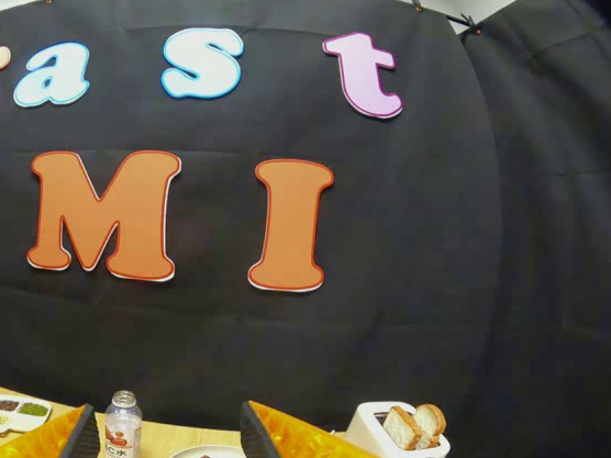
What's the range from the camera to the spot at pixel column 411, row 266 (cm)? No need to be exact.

approx. 81 centimeters

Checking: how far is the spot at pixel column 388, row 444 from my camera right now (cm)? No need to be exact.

approx. 44 centimeters

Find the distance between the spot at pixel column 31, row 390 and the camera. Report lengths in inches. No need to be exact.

approx. 24 inches

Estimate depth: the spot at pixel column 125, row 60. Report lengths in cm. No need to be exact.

approx. 70 centimeters

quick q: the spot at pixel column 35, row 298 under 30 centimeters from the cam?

nope

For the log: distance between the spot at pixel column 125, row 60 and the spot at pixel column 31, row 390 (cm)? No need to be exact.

approx. 102 centimeters

